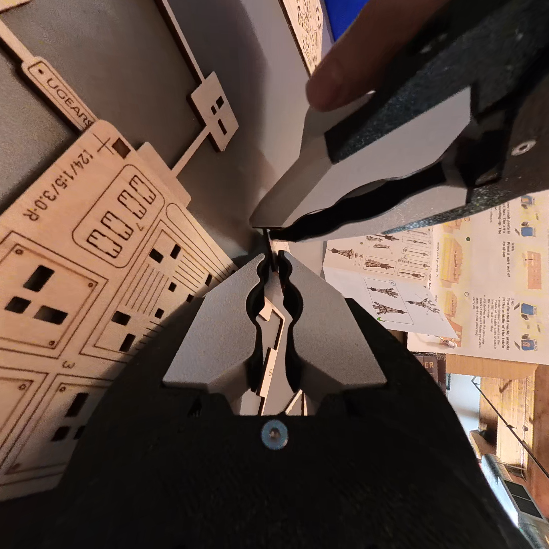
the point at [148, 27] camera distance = 8.2 cm
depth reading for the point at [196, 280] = 10.2 cm
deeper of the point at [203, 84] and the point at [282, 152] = The point at [282, 152]
